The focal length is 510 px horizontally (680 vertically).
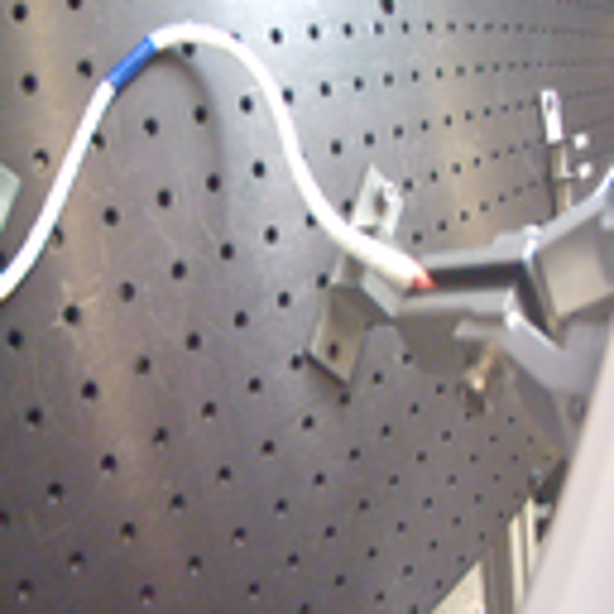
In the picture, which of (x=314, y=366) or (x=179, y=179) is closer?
(x=179, y=179)

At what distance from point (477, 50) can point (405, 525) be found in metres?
0.252

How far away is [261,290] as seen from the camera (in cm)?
23.6

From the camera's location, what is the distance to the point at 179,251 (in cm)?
21.3

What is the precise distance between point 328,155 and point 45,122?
0.462ft

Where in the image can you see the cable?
[290,151]

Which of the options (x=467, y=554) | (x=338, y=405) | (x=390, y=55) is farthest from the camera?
(x=467, y=554)

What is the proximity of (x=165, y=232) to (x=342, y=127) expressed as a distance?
0.109 meters

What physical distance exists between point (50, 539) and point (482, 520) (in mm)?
282

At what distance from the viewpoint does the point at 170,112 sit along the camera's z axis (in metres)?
0.209

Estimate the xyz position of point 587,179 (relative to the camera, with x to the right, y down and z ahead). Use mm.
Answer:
(273, -97, 443)

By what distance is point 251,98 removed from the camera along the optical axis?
0.233m

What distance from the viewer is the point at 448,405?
0.313 m

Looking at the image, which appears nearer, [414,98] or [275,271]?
[275,271]

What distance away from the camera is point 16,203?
0.565ft

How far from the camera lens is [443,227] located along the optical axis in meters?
0.315

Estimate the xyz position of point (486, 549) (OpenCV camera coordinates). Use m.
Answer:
(0.129, 0.132, 0.342)

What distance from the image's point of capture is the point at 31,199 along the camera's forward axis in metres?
0.176
